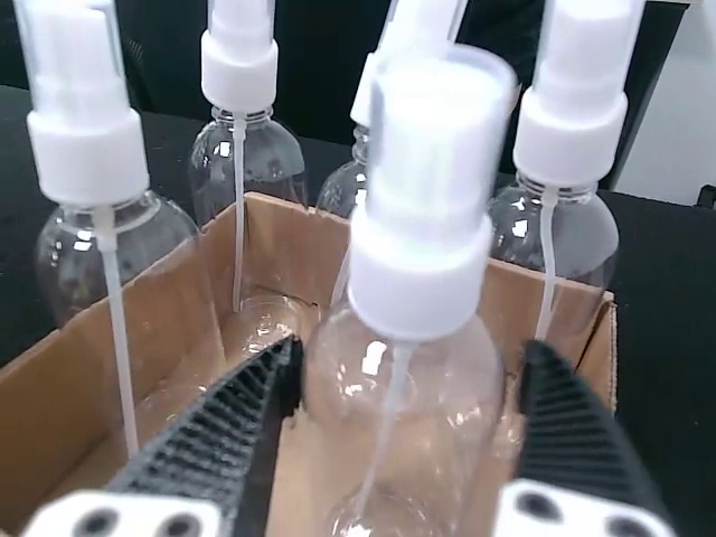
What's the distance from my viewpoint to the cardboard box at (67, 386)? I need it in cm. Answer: 17.4 centimetres
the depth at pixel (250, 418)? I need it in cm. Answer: 9.7 centimetres
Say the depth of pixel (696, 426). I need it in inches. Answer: 7.4 inches
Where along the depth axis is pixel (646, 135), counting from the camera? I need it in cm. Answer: 142.6 centimetres
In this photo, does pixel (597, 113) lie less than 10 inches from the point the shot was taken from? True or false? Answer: True
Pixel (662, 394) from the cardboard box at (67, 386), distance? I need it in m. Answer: 0.220 metres
